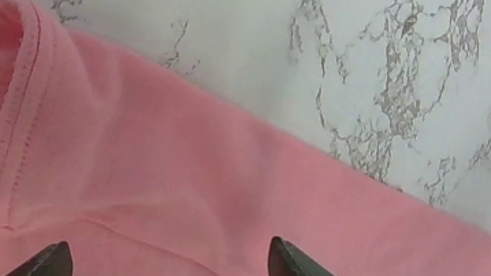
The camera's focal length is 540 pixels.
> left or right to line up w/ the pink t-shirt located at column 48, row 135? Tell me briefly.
The answer is left.
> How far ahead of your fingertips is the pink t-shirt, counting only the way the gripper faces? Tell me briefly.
About 0.040 meters, forward only.
